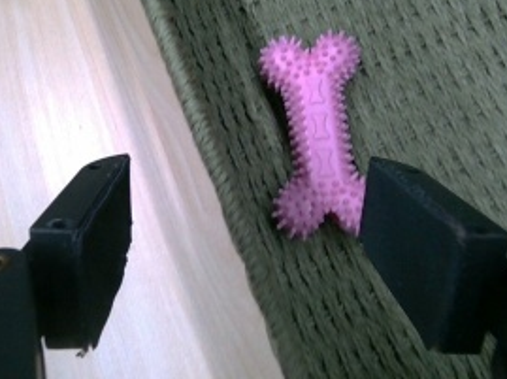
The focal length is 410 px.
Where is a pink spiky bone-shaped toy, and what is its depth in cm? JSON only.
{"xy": [317, 132], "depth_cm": 22.6}
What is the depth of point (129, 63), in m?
0.284
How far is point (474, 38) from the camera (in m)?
0.257
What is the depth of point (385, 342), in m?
0.225
